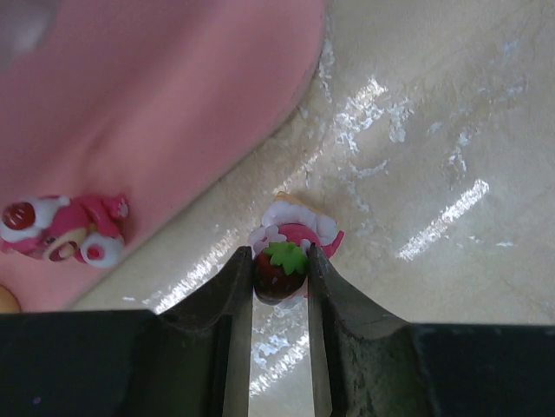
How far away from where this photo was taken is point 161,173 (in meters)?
0.205

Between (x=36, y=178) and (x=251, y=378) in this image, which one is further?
(x=251, y=378)

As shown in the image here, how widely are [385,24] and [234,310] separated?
19.7 cm

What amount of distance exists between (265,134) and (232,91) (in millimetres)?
30

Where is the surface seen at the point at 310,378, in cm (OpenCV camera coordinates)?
(1.8, 11.5, 23.7)

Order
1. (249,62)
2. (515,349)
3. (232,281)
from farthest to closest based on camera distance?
(249,62) → (232,281) → (515,349)

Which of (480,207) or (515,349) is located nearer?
(515,349)

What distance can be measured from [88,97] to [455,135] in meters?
0.225

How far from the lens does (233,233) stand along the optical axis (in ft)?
0.765

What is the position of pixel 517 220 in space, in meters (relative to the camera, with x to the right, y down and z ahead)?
(0.142, 0.004, 0.205)

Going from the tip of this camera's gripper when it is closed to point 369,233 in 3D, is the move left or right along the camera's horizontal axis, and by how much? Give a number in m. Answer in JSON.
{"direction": "right", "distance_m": 0.056}

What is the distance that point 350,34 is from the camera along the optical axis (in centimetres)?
20.7

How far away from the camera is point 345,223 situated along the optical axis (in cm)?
22.1

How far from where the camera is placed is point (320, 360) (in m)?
0.091

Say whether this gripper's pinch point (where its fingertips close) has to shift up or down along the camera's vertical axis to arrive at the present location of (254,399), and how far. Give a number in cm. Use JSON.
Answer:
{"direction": "down", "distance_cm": 11.6}

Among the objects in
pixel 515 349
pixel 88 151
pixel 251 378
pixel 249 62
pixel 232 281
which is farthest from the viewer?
pixel 251 378

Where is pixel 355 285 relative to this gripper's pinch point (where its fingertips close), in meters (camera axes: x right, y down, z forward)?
(0.049, 0.029, 0.076)

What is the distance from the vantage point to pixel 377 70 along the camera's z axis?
0.680 ft

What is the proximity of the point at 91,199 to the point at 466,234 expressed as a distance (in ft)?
0.740

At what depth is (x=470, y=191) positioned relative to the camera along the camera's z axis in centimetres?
20.8

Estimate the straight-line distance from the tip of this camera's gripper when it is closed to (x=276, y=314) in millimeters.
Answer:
101

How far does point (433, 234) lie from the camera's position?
0.214m

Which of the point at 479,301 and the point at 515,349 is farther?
the point at 479,301

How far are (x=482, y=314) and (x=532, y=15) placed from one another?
0.179 metres

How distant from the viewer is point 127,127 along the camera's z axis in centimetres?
20.5

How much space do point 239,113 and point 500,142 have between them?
15.6 cm

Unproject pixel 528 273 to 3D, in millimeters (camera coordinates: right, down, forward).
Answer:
(151, 37, 208)
